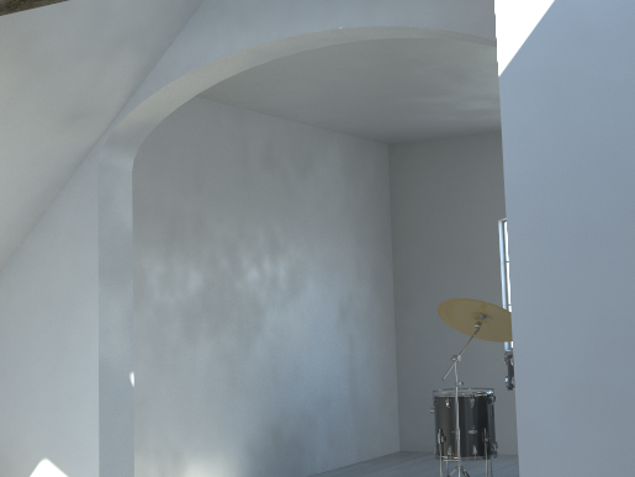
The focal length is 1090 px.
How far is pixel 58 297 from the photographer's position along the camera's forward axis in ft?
19.1

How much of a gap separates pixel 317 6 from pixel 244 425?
420cm

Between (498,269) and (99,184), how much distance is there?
5163 millimetres

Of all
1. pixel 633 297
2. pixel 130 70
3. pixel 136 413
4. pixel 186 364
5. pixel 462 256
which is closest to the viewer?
pixel 633 297

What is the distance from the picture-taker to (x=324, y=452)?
30.6 feet

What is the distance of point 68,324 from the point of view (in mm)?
5761

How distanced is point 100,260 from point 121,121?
2.37 feet

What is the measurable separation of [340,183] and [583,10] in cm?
682

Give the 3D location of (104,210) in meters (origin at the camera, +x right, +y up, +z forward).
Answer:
(-1.10, 0.15, 5.73)

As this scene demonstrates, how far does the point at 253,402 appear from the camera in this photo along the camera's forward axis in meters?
8.50

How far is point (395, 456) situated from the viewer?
1009 cm

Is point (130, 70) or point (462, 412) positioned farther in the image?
point (462, 412)

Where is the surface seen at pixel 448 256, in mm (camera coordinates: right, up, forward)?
(1234, -173, 10292)

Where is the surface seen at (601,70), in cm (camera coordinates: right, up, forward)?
(80, 47, 302)

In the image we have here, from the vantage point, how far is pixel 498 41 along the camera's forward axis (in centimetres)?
319

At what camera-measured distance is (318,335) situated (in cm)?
937

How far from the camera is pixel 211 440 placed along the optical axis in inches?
316

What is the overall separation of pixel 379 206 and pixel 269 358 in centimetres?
233

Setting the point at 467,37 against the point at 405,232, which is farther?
the point at 405,232

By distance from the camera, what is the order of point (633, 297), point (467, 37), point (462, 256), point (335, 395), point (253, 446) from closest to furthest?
point (633, 297) → point (467, 37) → point (253, 446) → point (335, 395) → point (462, 256)

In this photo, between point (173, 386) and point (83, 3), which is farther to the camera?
point (173, 386)

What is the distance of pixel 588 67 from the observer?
304cm

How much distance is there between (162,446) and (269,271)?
1800mm
